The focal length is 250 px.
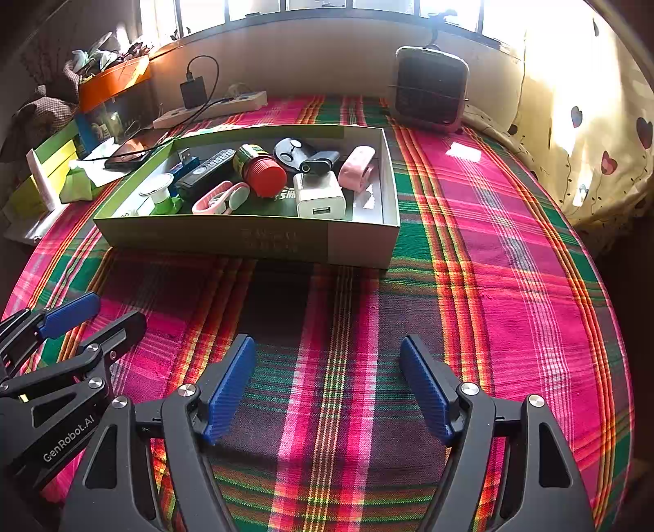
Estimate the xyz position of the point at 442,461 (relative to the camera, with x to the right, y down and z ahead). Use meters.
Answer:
(0.054, 0.087, 0.083)

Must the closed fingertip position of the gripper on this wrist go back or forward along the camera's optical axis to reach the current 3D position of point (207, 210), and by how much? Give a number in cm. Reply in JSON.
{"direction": "forward", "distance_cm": 3.1}

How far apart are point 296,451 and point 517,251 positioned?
208mm

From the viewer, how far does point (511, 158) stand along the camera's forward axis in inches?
11.37

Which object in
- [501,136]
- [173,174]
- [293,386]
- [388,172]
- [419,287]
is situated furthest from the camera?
[501,136]

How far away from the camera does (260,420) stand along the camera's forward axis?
0.100 m

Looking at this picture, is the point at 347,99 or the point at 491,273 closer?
the point at 491,273

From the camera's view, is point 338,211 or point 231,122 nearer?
point 338,211

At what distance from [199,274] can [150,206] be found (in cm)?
12.5

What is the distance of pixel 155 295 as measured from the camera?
0.465 ft

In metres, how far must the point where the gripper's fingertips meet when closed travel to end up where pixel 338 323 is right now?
0.012

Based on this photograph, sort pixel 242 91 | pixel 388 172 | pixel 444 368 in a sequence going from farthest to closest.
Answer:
pixel 242 91 → pixel 388 172 → pixel 444 368

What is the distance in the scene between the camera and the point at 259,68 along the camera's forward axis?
41.2 centimetres

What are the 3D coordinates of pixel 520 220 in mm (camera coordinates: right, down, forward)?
(192, -53, 188)

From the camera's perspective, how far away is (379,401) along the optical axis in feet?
0.345

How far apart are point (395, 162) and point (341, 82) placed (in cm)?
35.3

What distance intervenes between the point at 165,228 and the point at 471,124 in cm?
51.3

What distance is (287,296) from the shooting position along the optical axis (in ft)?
0.464

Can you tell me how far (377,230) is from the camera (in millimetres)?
127

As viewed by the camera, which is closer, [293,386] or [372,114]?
[293,386]

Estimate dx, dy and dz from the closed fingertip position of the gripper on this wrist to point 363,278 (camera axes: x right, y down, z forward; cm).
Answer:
(2.1, -3.4, 1.8)

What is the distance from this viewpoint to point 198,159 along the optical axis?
0.716 ft

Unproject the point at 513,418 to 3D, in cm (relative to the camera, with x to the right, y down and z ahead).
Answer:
(6.2, 4.7, 5.5)

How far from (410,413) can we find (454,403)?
1.70 inches

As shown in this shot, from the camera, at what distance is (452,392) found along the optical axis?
0.069 metres

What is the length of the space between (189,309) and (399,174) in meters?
0.213

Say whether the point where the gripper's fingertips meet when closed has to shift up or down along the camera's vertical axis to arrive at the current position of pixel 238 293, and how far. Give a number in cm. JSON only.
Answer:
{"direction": "up", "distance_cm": 2.6}
